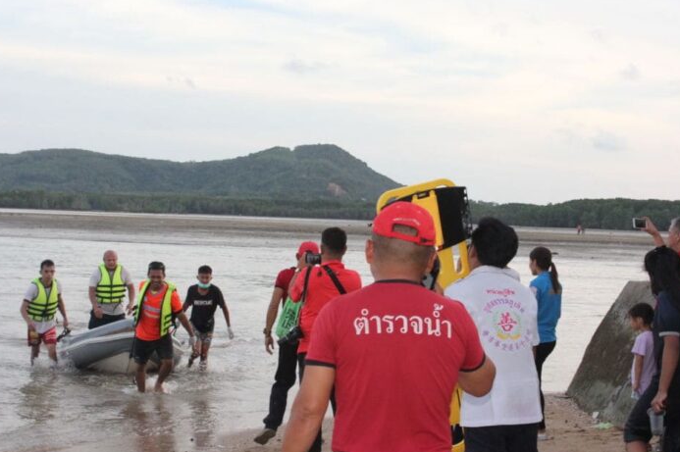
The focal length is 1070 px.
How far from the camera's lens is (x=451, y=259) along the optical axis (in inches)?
238

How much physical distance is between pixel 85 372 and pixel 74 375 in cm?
19

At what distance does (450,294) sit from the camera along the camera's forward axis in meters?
4.99

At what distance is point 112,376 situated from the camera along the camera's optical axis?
13.7 metres

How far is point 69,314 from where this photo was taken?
65.0 ft

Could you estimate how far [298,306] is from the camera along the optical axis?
26.1 feet

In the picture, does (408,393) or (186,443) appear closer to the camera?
(408,393)

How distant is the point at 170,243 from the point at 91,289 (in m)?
32.2

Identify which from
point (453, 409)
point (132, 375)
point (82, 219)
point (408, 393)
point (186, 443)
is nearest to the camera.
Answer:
point (408, 393)

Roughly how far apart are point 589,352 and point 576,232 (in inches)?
2726

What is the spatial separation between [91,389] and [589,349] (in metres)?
5.89

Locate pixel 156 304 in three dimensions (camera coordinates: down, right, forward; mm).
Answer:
(845, -1974, 11440)

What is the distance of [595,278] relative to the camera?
32.5 metres

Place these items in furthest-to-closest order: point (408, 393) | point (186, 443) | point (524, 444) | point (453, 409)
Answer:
point (186, 443) > point (453, 409) > point (524, 444) > point (408, 393)

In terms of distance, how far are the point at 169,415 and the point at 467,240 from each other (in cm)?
624

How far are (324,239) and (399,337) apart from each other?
4.16m

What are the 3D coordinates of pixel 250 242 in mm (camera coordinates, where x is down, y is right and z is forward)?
(774, -4139, 49355)

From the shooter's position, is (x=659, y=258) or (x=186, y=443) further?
(x=186, y=443)

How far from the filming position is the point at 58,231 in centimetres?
5457

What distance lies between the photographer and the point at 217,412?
455 inches

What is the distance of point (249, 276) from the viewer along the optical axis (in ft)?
95.5

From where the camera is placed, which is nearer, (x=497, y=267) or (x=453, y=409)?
(x=497, y=267)

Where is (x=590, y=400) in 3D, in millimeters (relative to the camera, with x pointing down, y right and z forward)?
(1705, 2442, 10427)
